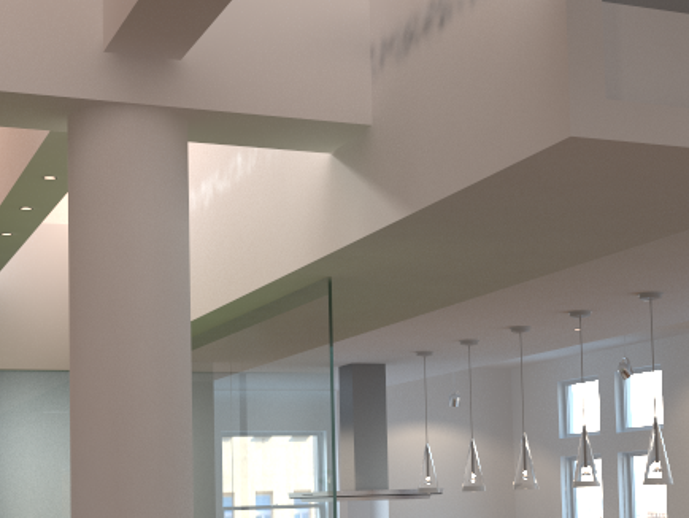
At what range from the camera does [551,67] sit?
10.2 feet

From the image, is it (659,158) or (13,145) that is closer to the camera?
(659,158)

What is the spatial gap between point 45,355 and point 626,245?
14.5 feet

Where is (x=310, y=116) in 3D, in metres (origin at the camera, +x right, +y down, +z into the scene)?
(-0.09, -0.40, 4.03)

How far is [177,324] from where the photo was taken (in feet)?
12.6

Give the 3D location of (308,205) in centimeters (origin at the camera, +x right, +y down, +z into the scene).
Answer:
(-11, -17, 459)

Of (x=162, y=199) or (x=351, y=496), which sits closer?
(x=162, y=199)

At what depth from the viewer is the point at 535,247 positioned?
433 centimetres

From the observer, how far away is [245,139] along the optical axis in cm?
424

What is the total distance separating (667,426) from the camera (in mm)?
10864

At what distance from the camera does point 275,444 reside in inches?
209

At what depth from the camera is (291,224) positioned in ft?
15.6

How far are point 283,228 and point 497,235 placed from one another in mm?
948

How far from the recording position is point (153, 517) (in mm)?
3704

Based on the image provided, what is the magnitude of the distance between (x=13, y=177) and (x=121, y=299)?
70.0 inches

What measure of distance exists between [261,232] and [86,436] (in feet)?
4.83

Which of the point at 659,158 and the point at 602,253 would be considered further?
the point at 602,253

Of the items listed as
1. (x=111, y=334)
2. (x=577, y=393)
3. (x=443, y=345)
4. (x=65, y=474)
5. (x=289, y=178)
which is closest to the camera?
(x=111, y=334)

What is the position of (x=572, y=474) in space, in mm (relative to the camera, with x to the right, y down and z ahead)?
(2038, 1923, 12406)

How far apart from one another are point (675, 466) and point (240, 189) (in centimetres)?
644

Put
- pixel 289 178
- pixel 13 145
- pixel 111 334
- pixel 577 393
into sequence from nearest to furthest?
pixel 111 334
pixel 289 178
pixel 13 145
pixel 577 393

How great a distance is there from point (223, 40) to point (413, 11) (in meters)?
0.54

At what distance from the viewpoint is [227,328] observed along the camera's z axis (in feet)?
19.5
